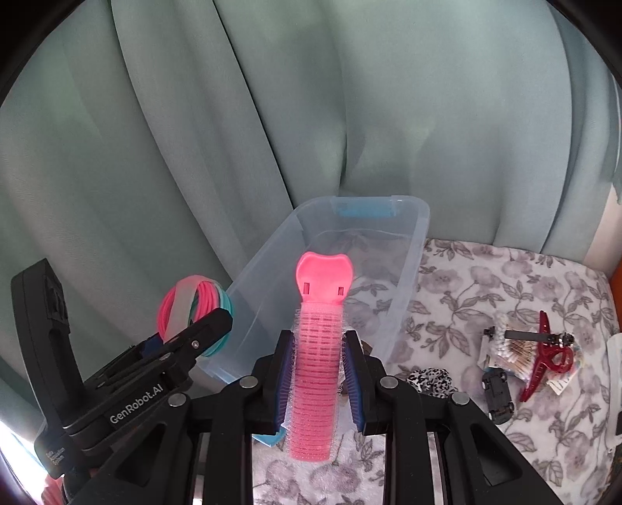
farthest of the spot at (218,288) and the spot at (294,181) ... The spot at (294,181)
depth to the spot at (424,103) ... 9 inches
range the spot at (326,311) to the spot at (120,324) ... 11 inches
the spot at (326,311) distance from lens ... 5 inches
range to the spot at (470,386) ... 10 inches
